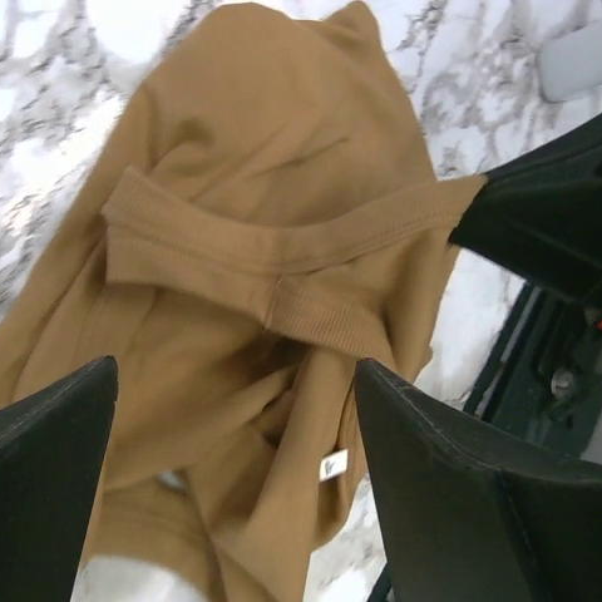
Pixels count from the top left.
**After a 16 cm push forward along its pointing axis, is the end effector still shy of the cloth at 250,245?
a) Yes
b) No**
b)

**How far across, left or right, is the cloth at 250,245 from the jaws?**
Right: 0.4 cm.

